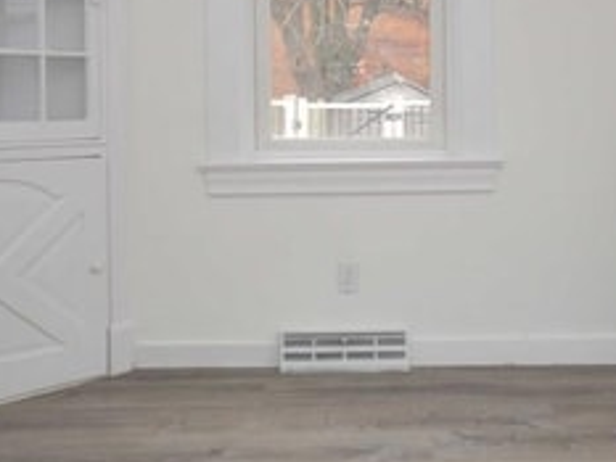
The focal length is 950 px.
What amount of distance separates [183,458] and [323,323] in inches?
39.0

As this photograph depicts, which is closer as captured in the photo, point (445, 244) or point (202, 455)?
point (202, 455)

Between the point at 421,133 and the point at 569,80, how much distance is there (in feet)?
2.05

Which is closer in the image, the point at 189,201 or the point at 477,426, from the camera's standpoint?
the point at 477,426

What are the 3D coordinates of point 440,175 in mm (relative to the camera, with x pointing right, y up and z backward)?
(520, 221, -3688)

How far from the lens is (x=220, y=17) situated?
11.9ft

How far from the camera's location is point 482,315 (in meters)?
3.77

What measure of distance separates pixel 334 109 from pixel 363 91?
0.46 feet

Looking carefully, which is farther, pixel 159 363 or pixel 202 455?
pixel 159 363

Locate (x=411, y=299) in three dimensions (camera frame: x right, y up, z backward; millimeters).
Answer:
(409, -260, -3776)

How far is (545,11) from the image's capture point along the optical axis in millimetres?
3579

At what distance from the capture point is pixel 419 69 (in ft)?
12.4

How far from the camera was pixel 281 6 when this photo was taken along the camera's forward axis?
12.3 feet

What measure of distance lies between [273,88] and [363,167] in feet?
1.63

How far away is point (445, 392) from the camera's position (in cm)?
347

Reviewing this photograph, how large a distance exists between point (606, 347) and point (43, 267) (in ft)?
7.07

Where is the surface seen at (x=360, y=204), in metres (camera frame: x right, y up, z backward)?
(0.21, 0.11, -3.73)

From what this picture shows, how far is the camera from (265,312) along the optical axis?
380cm

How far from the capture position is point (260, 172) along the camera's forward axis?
371 cm

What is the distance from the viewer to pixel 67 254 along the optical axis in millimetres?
3596

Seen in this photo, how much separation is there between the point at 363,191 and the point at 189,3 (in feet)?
3.28
